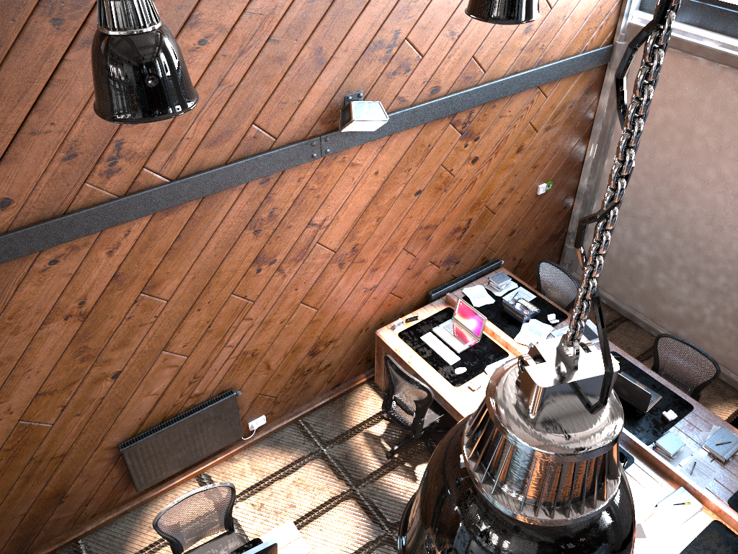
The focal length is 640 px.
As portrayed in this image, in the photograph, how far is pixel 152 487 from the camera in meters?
5.56

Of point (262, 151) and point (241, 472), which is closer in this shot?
point (262, 151)

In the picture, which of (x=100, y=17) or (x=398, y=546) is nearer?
(x=398, y=546)

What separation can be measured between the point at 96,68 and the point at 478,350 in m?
4.28

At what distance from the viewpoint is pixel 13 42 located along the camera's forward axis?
10.6ft

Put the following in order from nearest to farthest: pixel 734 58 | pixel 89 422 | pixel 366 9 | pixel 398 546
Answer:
pixel 398 546 → pixel 366 9 → pixel 89 422 → pixel 734 58

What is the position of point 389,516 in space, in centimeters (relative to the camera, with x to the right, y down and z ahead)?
(18, 204, 546)

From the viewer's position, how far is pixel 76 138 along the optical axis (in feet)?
12.0

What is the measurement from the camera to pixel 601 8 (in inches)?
231

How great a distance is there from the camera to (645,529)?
15.0 feet

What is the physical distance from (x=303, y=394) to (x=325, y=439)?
476 mm

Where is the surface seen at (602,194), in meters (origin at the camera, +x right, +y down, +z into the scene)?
(2.60, -0.92, 7.14)

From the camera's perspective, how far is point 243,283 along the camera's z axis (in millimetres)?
4995

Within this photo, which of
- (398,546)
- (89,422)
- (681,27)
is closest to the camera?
(398,546)

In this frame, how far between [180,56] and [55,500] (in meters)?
3.89

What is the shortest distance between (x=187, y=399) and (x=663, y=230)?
16.4ft

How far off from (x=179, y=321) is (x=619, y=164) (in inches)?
175

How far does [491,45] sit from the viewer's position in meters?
5.27

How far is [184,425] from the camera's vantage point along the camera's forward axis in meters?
5.29

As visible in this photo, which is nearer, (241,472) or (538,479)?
(538,479)

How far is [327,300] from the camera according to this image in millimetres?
5687

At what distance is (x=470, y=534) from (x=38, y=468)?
15.2 feet

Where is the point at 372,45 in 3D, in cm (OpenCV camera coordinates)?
(3, -165, 456)
